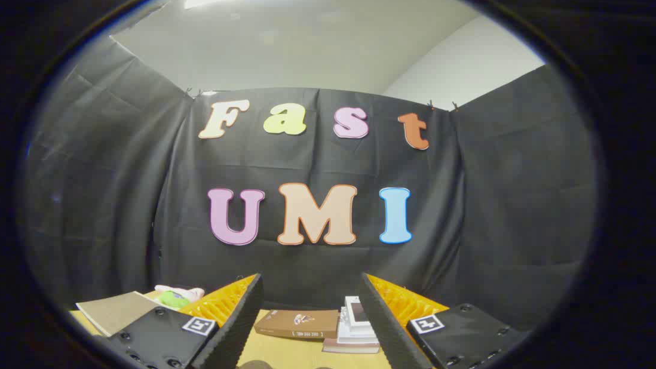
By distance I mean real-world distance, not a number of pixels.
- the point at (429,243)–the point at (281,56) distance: 70 in
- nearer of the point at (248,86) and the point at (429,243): the point at (429,243)
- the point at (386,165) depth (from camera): 36 in
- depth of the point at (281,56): 49 in
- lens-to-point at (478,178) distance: 28 in
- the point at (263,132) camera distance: 39 in
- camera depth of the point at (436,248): 29 in
